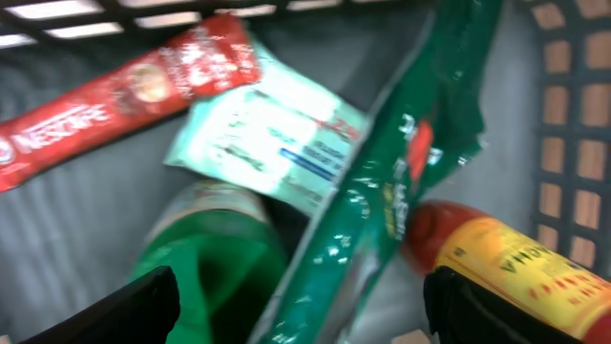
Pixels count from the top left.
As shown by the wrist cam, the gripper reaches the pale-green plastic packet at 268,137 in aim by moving up.
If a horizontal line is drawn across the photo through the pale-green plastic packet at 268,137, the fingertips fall below it.
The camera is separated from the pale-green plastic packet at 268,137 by 0.164 metres.
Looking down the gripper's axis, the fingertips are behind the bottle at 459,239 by 0.073 metres.
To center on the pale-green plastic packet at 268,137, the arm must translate left.
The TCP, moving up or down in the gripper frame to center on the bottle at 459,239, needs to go 0.041 metres down.
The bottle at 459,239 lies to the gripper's right.
